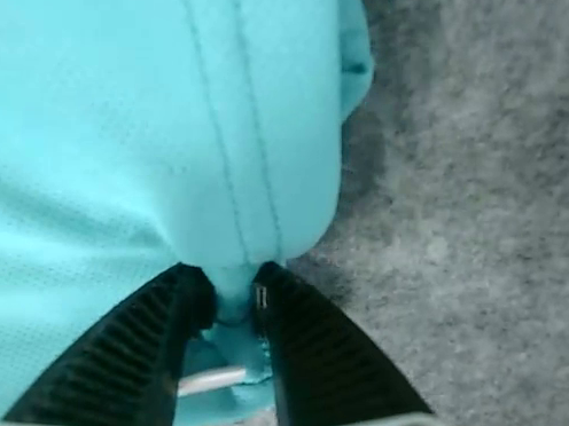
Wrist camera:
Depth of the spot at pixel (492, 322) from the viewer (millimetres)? 133mm
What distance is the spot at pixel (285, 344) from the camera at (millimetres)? 101mm
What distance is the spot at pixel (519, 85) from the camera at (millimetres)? 102mm
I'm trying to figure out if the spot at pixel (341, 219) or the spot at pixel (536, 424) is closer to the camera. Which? the spot at pixel (341, 219)
